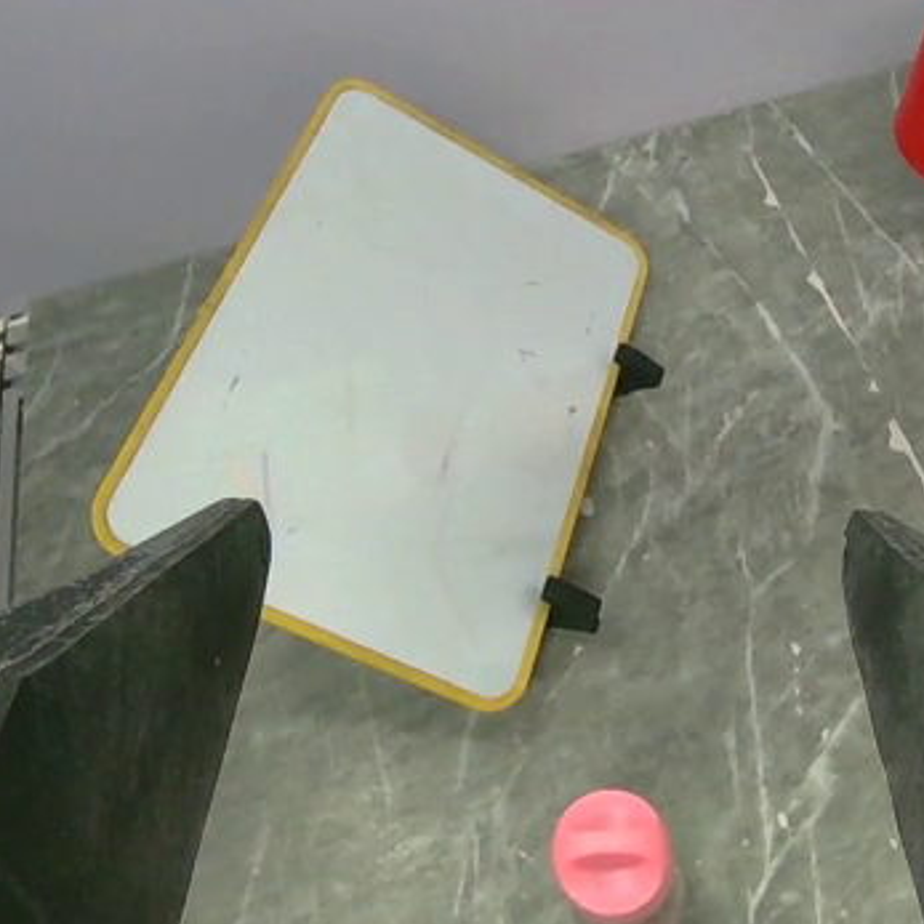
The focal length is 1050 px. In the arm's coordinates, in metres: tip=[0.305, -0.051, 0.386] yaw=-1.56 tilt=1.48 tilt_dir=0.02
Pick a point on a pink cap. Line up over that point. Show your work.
Pink cap: pixel (616, 861)
Where the gripper would land: (648, 874)
Error right in the picture ≈ -0.010 m
Error up in the picture ≈ 0.004 m
Picture right, in the arm's axes = (cos(yaw), sin(yaw)) = (cos(-1.56), sin(-1.56)) = (0.011, -1.000)
Picture up, in the arm's axes = (-sin(yaw), cos(yaw)) = (1.000, 0.011)
Move = error right · picture right + error up · picture up = -0.010 · (0.011, -1.000) + 0.004 · (1.000, 0.011) = (0.004, 0.010) m
Goal = tip + move = (0.305, -0.051) + (0.004, 0.010) = (0.309, -0.041) m
Length of the move = √(0.004² + 0.010²) = 0.011 m
Lined up already (within 0.02 m)? 0.011 < 0.02, so yes
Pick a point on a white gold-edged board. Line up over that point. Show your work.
White gold-edged board: pixel (382, 395)
Where the gripper would land: (648, 874)
Error right in the picture ≈ -0.126 m
Error up in the picture ≈ 0.227 m
Picture right, in the arm's axes = (cos(yaw), sin(yaw)) = (cos(-1.56), sin(-1.56)) = (0.011, -1.000)
Picture up, in the arm's axes = (-sin(yaw), cos(yaw)) = (1.000, 0.011)
Move = error right · picture right + error up · picture up = -0.126 · (0.011, -1.000) + 0.227 · (1.000, 0.011) = (0.226, 0.128) m
Goal = tip + move = (0.305, -0.051) + (0.226, 0.128) = (0.531, 0.077) m
Length of the move = √(0.226² + 0.128²) = 0.260 m
Lined up already (within 0.02 m)? 0.260 ≥ 0.02, so no
